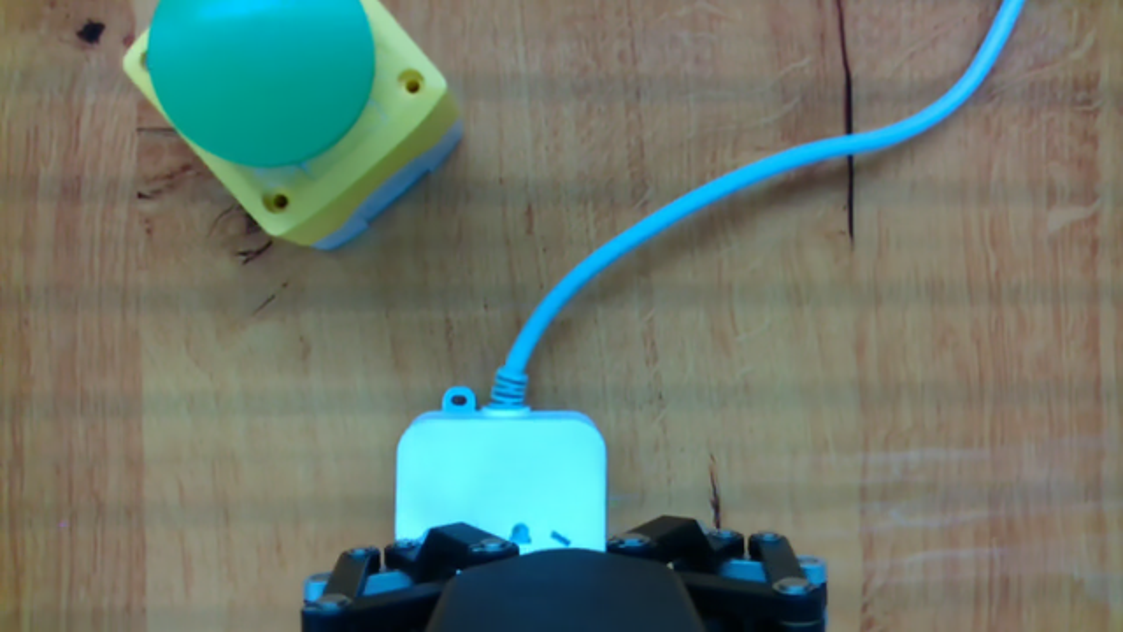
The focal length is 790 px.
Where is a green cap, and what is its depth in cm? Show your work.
Location: (258, 62)
Opposite edges: (153, 83), (372, 83)
Apparent size = 372 − 153 = 219 px
Real size ≈ 5.8 cm
Depth = focal length × real size ÷ apparent size = 790 × 5.8 ÷ 219 = 20.9 cm
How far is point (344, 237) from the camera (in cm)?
28.9
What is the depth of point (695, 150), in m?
0.310
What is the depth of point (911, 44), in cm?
31.5
